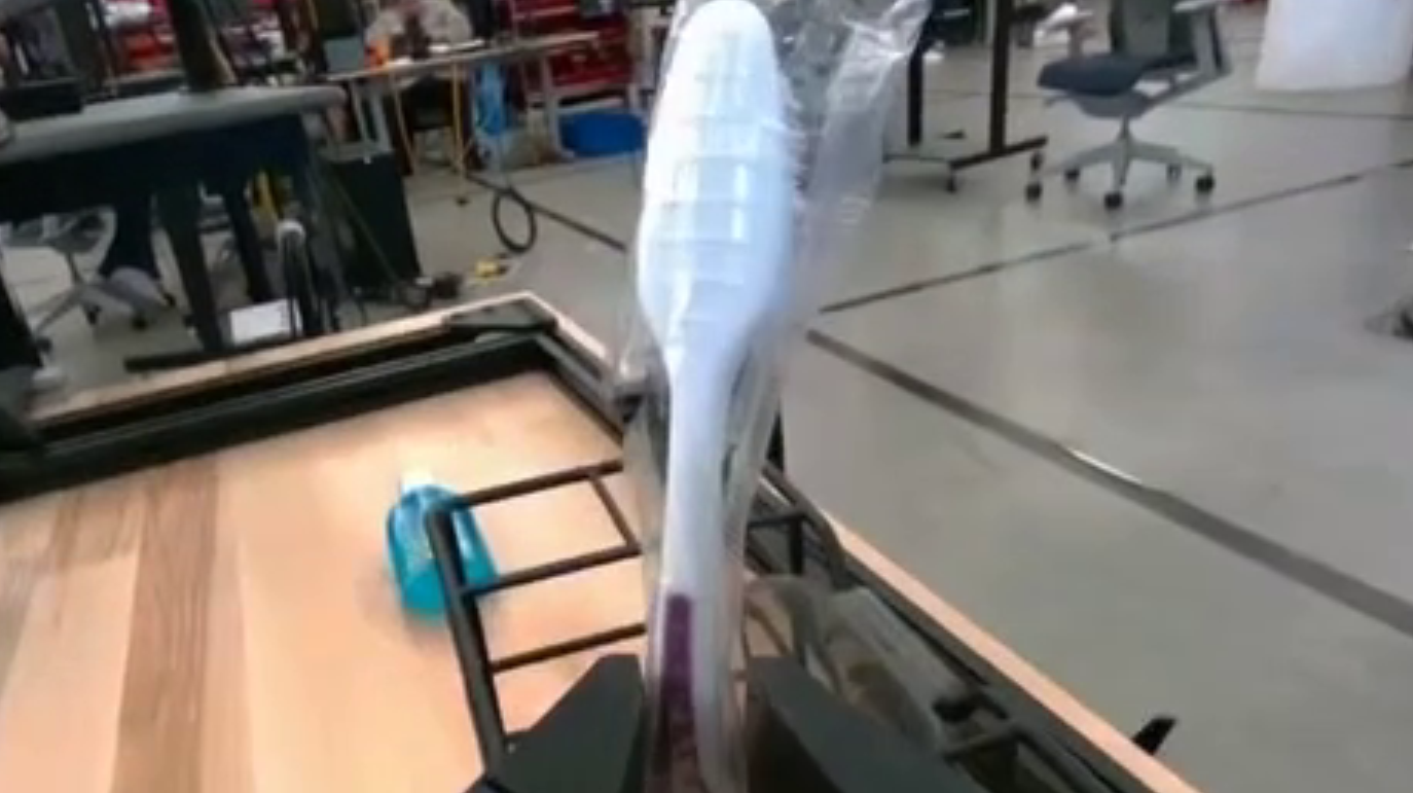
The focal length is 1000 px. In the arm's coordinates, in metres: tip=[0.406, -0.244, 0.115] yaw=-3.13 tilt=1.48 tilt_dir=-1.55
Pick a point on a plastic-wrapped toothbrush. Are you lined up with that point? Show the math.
Plastic-wrapped toothbrush: at (717, 208)
Where the gripper would land if lowered straight down: (696, 693)
Error right in the picture ~ 0.007 m
Error up in the picture ~ 0.013 m
Picture right, in the arm's axes = (cos(yaw), sin(yaw)) = (cos(-3.13), sin(-3.13)) = (-1.000, -0.012)
Picture up, in the arm's axes = (-sin(yaw), cos(yaw)) = (0.012, -1.000)
Move = error right * picture right + error up * picture up = 0.007 * (-1.000, -0.012) + 0.013 * (0.012, -1.000) = (-0.007, -0.013) m
New position = tip + move = (0.406, -0.244) + (-0.007, -0.013) = (0.399, -0.257) m
Distance to move = sqrt((-0.007)**2 + (-0.013)**2) = 0.015 m
Lined up (within 0.02 m)? 0.015 < 0.02, so yes
